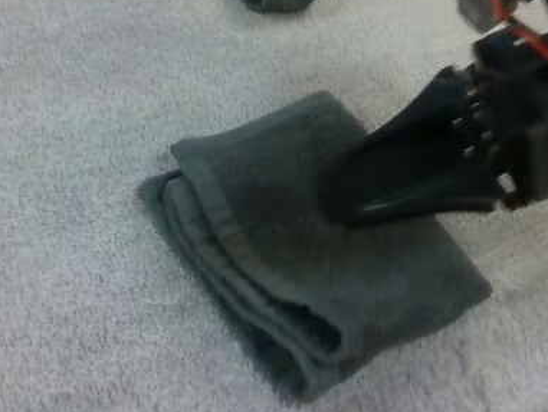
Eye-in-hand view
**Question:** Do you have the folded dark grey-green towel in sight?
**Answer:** Yes.

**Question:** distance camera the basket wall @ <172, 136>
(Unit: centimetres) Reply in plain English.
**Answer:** I can't spot any basket wall.

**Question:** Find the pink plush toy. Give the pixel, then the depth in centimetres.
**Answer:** I don't see the pink plush toy anywhere in the frame.

